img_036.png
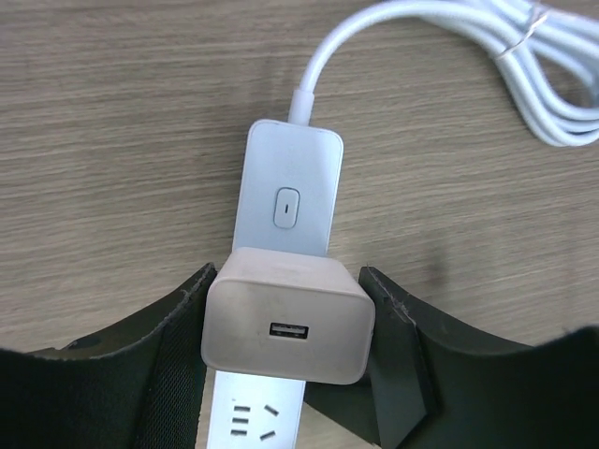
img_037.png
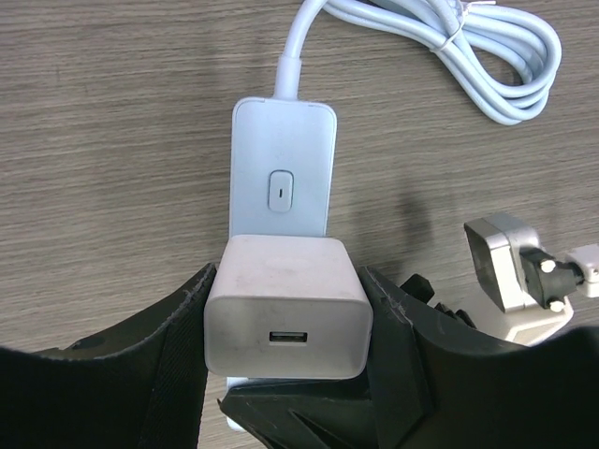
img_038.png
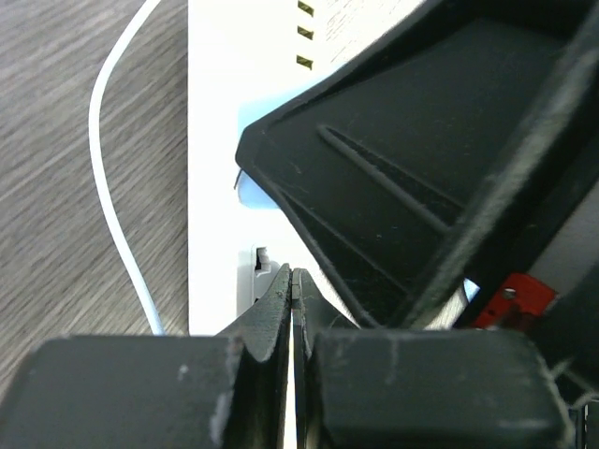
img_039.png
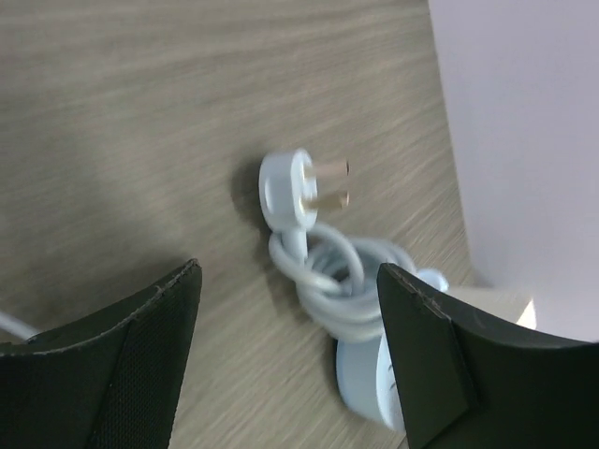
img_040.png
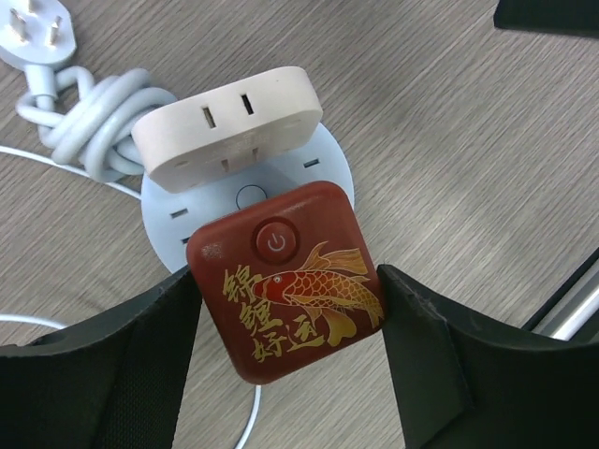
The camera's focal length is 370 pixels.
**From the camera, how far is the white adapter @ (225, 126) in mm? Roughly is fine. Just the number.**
111

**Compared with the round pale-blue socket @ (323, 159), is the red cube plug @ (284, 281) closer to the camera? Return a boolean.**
true

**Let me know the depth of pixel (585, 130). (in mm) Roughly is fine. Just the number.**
222

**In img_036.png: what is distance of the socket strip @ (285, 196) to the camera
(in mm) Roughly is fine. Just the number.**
166

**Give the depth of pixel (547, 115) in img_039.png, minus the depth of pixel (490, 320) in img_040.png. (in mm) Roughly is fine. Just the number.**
221

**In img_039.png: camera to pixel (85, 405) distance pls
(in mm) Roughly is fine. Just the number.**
67

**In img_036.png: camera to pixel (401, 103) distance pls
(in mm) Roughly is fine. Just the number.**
219

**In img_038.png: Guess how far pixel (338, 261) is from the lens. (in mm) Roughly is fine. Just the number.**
83

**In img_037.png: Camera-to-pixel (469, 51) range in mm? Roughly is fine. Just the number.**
228

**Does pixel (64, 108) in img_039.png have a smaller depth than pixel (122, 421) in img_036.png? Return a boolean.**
false

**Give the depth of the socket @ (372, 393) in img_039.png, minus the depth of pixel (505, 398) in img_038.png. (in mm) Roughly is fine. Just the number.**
171

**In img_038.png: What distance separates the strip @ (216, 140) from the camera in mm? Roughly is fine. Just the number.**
142

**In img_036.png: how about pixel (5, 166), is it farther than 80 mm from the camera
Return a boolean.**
true

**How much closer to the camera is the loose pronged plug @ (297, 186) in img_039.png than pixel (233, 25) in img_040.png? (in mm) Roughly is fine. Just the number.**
40

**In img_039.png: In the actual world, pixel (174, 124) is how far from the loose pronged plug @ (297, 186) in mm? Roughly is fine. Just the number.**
56

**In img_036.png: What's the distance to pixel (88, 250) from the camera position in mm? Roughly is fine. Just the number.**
201

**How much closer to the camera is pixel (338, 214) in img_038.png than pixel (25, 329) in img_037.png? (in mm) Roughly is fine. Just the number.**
132

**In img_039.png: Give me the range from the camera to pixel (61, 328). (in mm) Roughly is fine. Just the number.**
84

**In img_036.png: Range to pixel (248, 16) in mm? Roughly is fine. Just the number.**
195

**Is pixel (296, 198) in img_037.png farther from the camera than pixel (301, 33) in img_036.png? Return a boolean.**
false

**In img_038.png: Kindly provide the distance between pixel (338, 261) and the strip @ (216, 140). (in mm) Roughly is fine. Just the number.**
82

